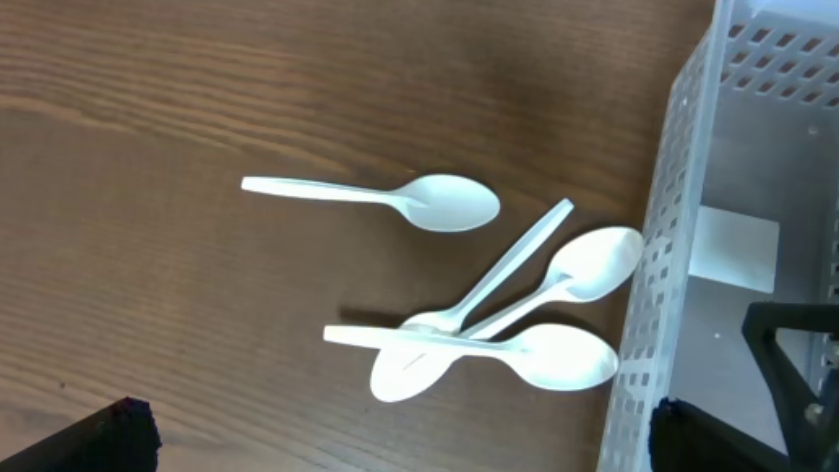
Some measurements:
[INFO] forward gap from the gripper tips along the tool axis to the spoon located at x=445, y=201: 9 in
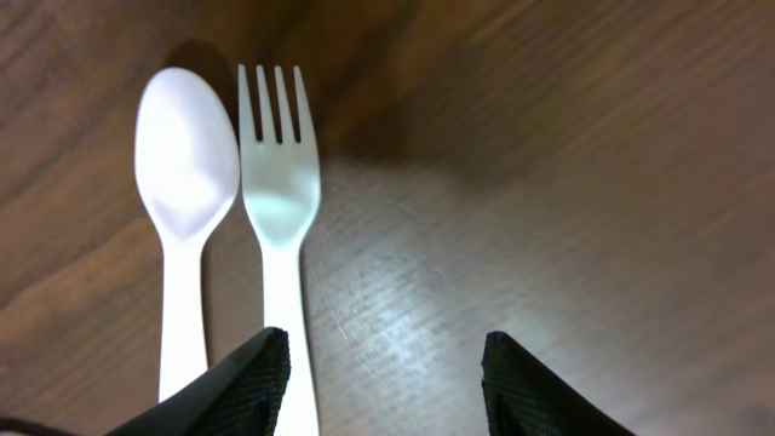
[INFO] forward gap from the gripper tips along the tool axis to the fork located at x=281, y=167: 2 in
